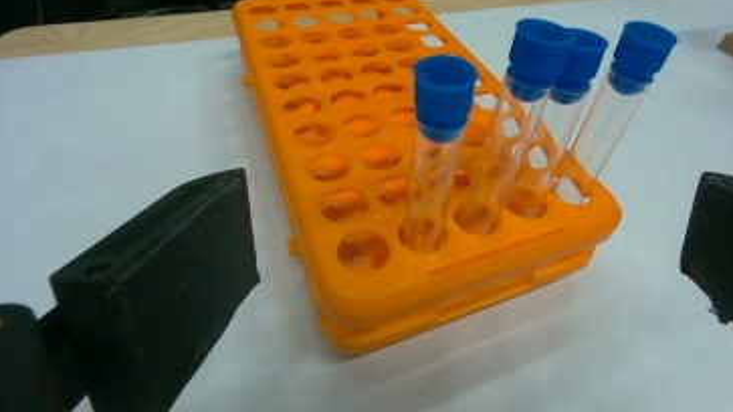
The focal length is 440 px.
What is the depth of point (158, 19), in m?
0.40
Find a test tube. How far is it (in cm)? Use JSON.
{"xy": [445, 73], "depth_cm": 11.4}
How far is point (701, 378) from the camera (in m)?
0.18
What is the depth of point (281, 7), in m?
0.29
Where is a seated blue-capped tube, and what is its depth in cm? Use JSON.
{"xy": [544, 39], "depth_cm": 12.1}
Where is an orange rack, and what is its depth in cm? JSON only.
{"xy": [336, 43], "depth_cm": 25.7}
